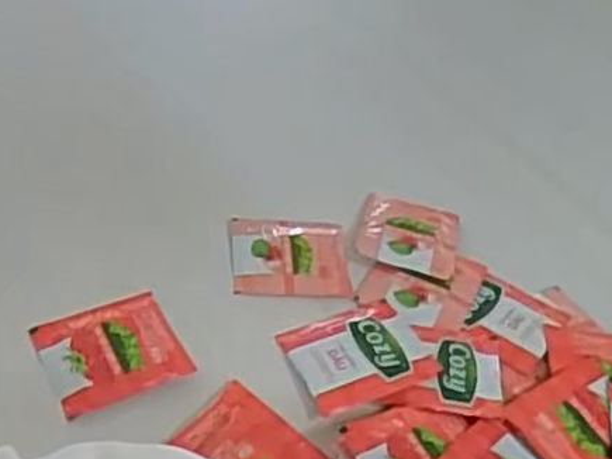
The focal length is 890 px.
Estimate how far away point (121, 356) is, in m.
0.495
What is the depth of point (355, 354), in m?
0.509
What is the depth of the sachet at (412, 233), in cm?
59.5
